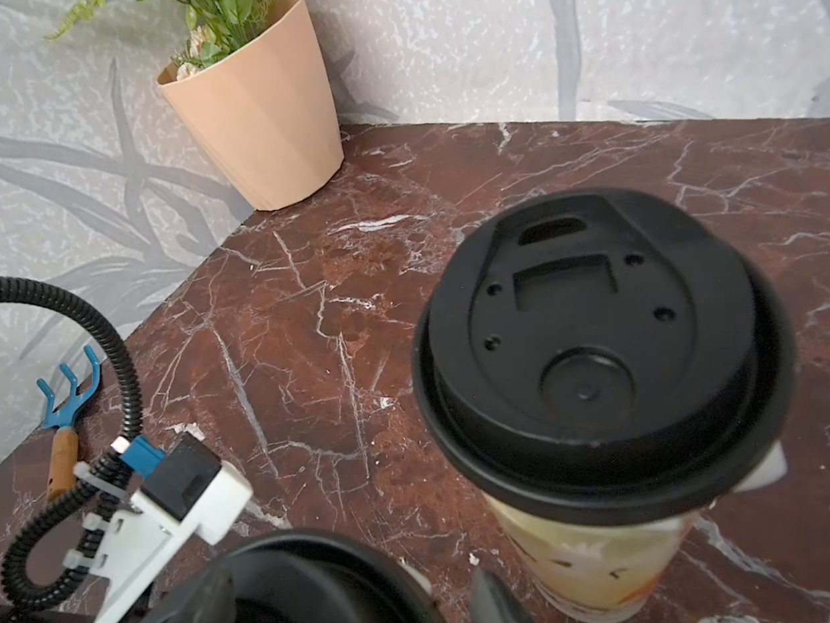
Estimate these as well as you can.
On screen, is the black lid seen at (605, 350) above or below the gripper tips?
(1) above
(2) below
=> 1
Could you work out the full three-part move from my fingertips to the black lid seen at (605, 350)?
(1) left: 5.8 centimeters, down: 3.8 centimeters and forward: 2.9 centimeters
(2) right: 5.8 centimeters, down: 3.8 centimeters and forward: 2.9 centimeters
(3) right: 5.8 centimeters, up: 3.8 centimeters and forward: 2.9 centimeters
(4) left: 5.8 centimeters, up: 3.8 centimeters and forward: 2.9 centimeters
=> 3
